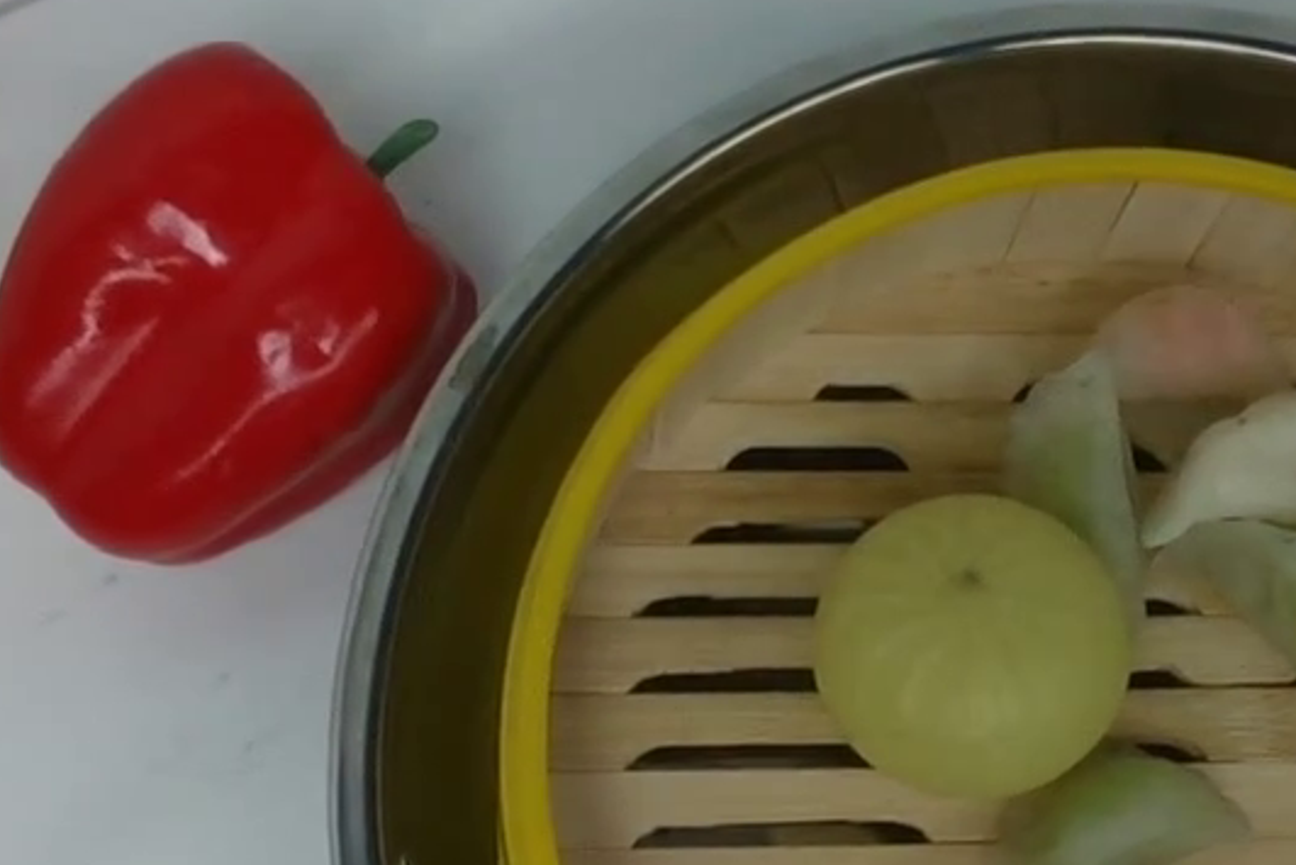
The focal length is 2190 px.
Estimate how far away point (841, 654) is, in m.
0.37
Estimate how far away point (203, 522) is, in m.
0.40
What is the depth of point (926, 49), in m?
0.40
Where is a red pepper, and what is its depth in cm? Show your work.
Pixel: (235, 308)
Endpoints: (83, 535), (332, 130)
Size in the image = √((332 − 83)² + (535 − 130)²) = 475 px
Actual size ≈ 8.6 cm
Distance = focal length × actual size / size in the image = 2190 × 8.6 / 475 = 39.7 cm
